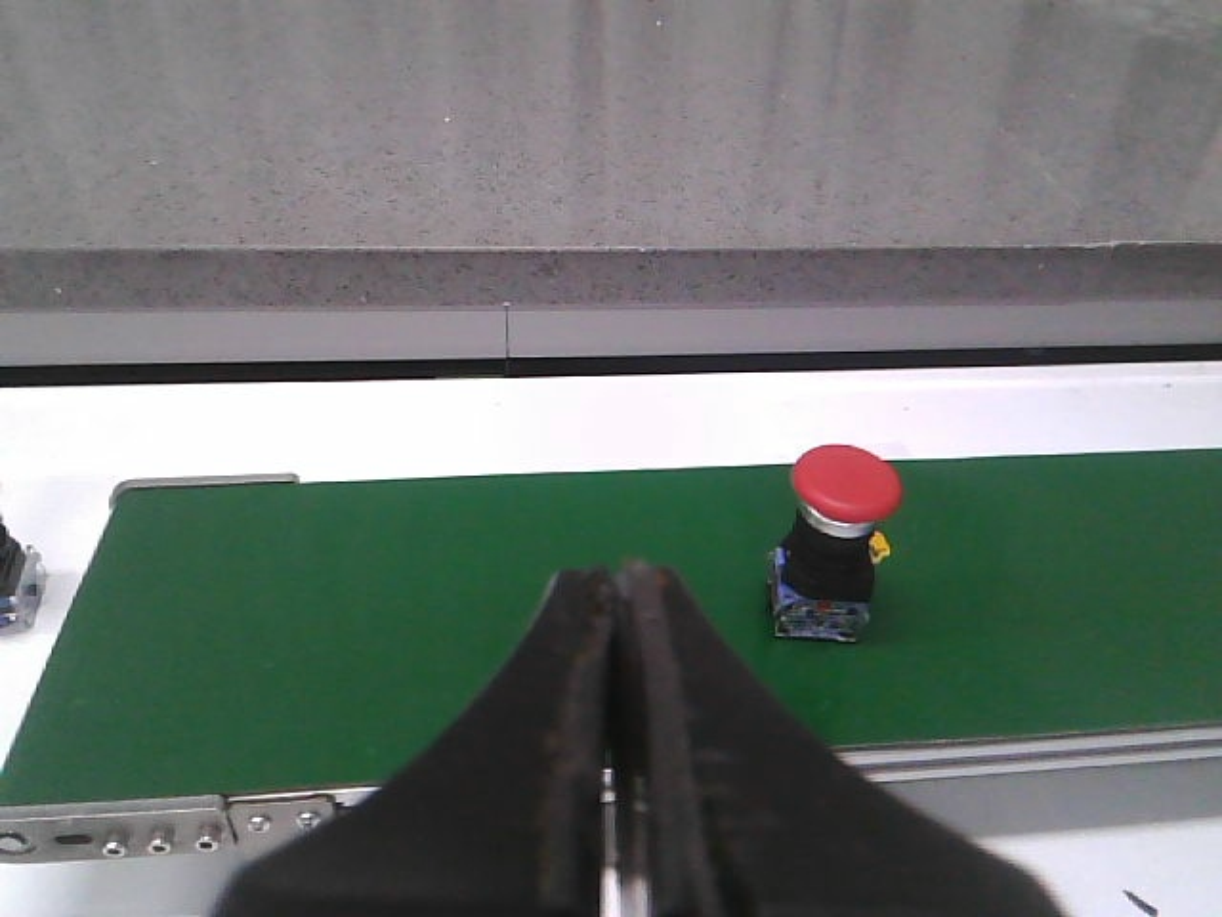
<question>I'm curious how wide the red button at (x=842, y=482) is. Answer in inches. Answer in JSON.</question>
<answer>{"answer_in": 1.5}</answer>
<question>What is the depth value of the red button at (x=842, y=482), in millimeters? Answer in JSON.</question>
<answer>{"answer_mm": 340}</answer>
